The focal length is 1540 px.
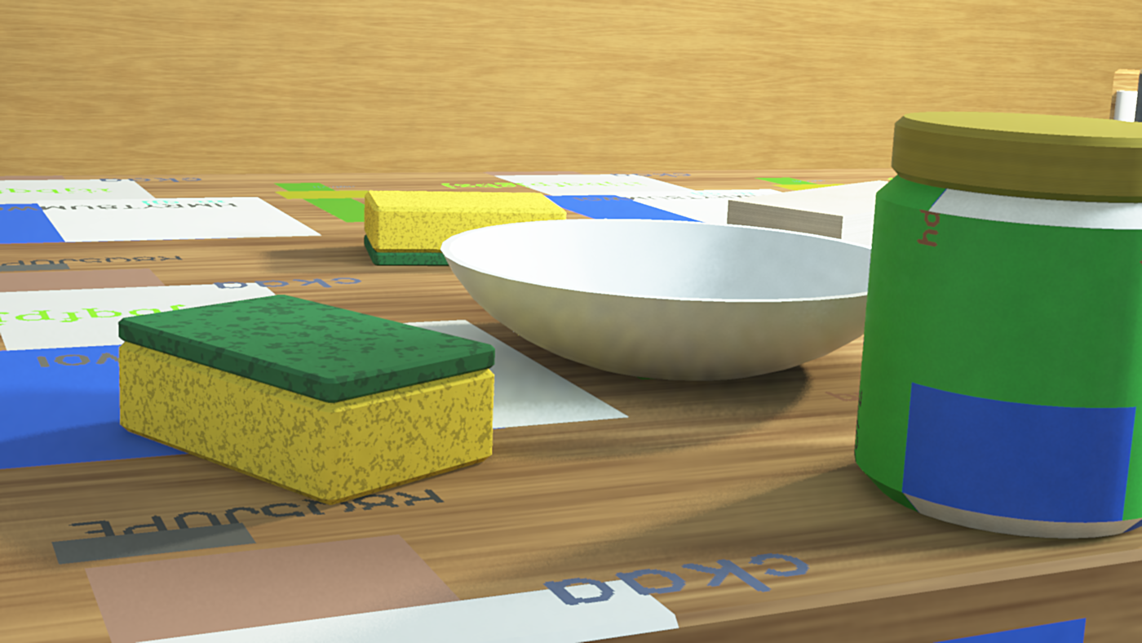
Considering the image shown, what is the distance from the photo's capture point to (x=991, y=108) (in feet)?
11.814

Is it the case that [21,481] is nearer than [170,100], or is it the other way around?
[21,481]

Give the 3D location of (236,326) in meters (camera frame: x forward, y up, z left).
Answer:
(0.411, -0.001, 0.089)

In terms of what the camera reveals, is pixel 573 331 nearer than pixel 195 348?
No

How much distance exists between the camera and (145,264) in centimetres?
66.6

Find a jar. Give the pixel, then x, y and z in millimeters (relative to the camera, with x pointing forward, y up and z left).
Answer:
[1007, 324], at (354, -1, -100)

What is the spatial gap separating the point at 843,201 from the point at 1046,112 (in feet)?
10.385

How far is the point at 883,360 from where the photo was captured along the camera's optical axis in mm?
381

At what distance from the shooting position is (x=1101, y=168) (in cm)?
34.6

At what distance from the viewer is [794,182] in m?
1.080

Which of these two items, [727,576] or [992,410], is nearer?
[727,576]

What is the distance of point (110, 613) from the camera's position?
301 mm

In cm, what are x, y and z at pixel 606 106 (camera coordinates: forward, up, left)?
(329.3, 46.0, -7.6)

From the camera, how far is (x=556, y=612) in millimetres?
311

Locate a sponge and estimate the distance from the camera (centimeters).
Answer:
[307, 394], 36.5 centimeters

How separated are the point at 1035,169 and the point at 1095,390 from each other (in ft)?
0.174

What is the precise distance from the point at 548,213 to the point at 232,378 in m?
0.327

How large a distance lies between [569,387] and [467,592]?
175 mm

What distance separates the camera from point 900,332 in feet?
1.227
